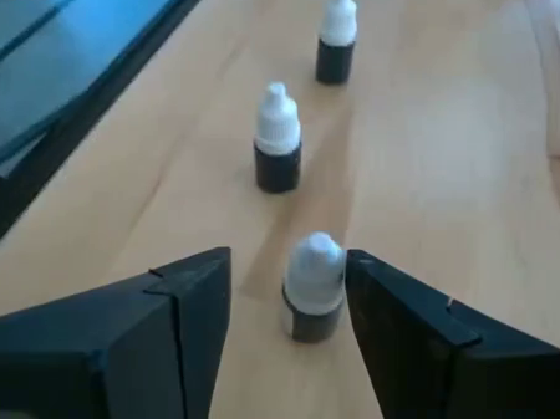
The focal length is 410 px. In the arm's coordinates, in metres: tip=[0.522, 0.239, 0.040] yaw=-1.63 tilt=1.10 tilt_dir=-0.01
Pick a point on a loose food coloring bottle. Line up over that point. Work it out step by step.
Loose food coloring bottle: at (314, 287)
Where the gripper would land: (295, 273)
Offset right in the image: about 0.005 m
Offset up in the image: about -0.004 m
Image right, in the arm's axes = (cos(yaw), sin(yaw)) = (cos(-1.63), sin(-1.63)) = (-0.059, -0.998)
Image up, in the arm's axes = (-sin(yaw), cos(yaw)) = (0.998, -0.059)
Move = offset right * image right + offset up * image up = 0.005 * (-0.059, -0.998) + (-0.004) * (0.998, -0.059) = (-0.004, -0.005) m
Target = tip + move = (0.522, 0.239) + (-0.004, -0.005) = (0.518, 0.234) m
Length of the move = sqrt((-0.004)^2 + (-0.005)^2) = 0.006 m
Lined up before moving (within 0.02 m)? 0.006 < 0.02, so yes
